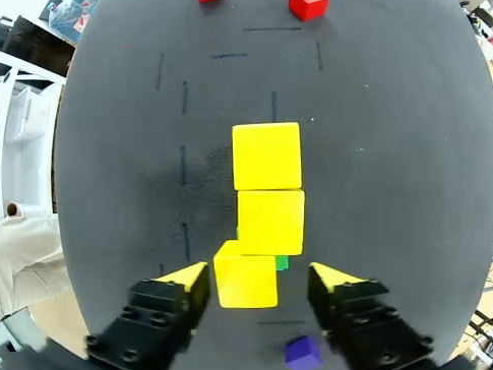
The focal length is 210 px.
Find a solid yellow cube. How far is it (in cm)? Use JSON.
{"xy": [266, 163], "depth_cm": 9.5}
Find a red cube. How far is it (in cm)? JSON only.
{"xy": [310, 7], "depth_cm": 15.1}
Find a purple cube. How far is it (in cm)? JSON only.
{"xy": [303, 353], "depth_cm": 16.5}
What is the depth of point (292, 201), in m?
0.10
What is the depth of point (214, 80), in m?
0.18
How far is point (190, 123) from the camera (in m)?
0.19
